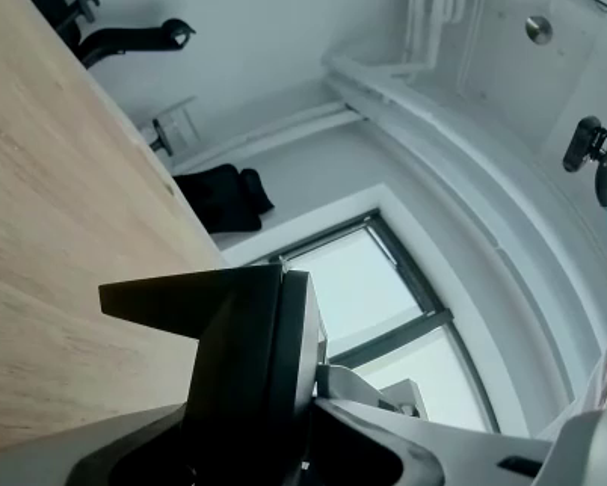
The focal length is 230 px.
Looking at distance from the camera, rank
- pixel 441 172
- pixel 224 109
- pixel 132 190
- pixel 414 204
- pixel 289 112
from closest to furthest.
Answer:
pixel 132 190 → pixel 441 172 → pixel 414 204 → pixel 224 109 → pixel 289 112

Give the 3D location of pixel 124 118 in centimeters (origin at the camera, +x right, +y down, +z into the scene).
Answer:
(-25.6, -20.7, 27.1)

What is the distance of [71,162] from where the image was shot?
120mm

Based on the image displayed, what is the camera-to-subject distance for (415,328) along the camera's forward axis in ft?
4.38

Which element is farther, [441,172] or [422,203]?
[422,203]

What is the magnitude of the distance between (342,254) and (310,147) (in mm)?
932

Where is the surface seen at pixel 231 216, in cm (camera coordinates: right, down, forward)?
(-43.0, -17.1, 136.1)

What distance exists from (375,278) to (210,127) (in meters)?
1.77

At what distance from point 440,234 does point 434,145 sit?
1.779 ft

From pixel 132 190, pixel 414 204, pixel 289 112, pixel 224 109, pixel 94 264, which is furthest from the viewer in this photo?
pixel 289 112

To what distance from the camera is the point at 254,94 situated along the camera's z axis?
1.78 meters

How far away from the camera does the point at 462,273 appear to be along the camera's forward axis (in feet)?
4.11

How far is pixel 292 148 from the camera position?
6.404 feet

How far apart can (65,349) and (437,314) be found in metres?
1.66

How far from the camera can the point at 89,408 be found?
0.06 metres

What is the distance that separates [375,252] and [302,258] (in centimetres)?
53.6

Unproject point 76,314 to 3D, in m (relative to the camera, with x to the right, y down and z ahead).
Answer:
(-0.118, 0.033, 0.078)

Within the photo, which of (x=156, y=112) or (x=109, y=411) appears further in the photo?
(x=156, y=112)

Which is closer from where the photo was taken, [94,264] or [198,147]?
[94,264]

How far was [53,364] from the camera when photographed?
0.05 metres

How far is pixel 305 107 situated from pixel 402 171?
3.477 feet

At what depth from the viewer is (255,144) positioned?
5.472 feet

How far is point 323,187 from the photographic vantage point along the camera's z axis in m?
1.66
